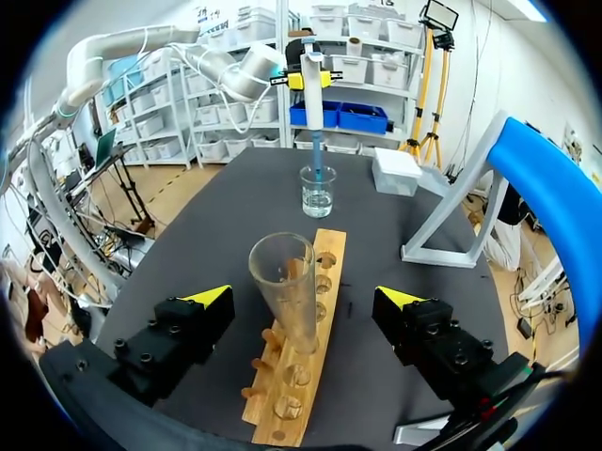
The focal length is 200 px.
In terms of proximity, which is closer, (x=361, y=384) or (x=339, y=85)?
(x=361, y=384)

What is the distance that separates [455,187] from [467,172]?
28 mm

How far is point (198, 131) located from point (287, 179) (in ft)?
6.84

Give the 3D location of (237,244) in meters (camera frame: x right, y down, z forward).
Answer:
(-0.118, 0.044, 0.332)

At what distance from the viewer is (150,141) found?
7.882 ft

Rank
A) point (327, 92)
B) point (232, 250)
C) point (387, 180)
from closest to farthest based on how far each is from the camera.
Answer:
1. point (232, 250)
2. point (387, 180)
3. point (327, 92)

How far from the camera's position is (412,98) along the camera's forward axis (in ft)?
4.10

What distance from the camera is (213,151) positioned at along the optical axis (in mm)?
1995

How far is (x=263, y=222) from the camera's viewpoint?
0.38m

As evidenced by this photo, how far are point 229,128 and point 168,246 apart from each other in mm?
1863

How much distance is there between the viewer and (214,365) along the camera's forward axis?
0.18 m

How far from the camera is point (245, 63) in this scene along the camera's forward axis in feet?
1.23

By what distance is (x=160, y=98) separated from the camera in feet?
5.26

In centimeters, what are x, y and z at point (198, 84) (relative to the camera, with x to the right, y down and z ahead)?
(-113.5, -143.9, 151.4)

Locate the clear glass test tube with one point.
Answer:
[287,292]

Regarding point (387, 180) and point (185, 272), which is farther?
point (387, 180)

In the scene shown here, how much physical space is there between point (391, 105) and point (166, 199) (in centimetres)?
265.8

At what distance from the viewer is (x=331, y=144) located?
186.0cm
